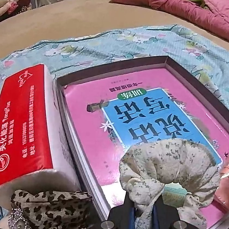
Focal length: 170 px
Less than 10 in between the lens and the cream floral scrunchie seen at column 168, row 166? yes
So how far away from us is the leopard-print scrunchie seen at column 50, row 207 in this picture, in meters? Depth: 0.108 m.
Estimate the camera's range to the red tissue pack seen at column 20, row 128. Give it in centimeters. The camera is 13.5 cm from the red tissue pack seen at column 20, row 128.
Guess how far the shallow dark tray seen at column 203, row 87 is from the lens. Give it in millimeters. It's roughly 257 mm from the lens.
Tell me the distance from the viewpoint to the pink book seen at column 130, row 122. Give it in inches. Looks like 9.2 in.
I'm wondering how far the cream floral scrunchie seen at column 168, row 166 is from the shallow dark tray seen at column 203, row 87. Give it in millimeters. About 208 mm apart.
